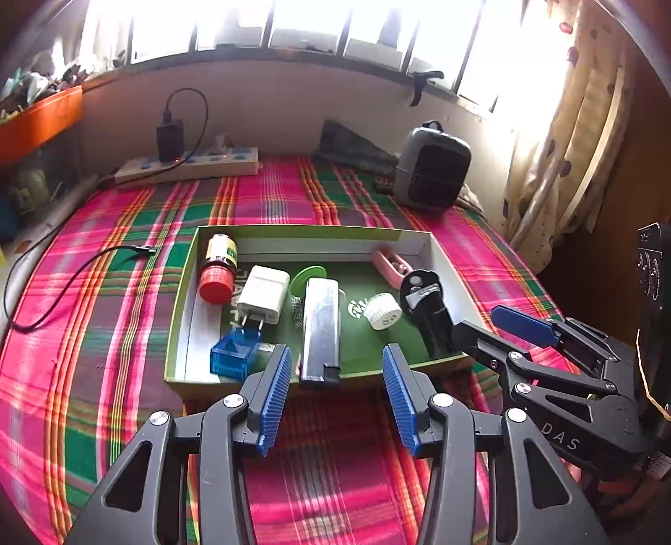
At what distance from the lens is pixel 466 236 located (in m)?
0.381

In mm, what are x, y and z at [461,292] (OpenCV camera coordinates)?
(121, 8, 226)

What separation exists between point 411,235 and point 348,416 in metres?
0.196

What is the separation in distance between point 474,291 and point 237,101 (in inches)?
19.58

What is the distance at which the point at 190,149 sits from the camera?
39.1 centimetres

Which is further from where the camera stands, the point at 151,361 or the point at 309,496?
the point at 151,361

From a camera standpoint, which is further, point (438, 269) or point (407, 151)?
point (407, 151)

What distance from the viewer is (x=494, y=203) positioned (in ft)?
2.141

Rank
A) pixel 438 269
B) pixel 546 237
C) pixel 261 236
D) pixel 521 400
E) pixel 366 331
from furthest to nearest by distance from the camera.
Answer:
pixel 546 237, pixel 438 269, pixel 261 236, pixel 366 331, pixel 521 400

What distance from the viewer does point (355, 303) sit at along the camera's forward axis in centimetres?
23.0

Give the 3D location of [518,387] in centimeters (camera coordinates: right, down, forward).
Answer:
(7.8, 4.4, 8.3)

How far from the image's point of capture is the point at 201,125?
1.211 ft

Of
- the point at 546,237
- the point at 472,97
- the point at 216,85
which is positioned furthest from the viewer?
the point at 546,237

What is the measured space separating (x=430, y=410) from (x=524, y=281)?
1.253 ft

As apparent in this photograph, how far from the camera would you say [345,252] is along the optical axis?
0.877 ft

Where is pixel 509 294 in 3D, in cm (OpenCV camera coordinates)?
(24.1, 1.3, 29.9)

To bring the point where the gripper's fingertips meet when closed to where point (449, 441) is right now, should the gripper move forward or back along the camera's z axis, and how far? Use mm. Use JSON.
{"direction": "back", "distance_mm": 74}

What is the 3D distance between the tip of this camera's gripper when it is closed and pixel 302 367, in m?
0.020

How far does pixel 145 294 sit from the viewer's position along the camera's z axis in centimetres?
18.9

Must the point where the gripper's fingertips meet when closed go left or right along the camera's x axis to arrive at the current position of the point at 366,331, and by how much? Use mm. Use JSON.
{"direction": "right", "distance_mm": 26}

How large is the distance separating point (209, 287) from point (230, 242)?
5.0 cm

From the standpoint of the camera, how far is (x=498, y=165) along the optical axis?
57.7 cm

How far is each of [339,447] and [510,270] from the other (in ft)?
1.200

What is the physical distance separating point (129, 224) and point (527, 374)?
0.406 metres

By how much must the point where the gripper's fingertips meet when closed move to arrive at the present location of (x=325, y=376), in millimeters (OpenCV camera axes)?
(-5, 14, 1)

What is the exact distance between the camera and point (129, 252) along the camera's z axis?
0.707ft

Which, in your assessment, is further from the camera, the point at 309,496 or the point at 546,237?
the point at 546,237
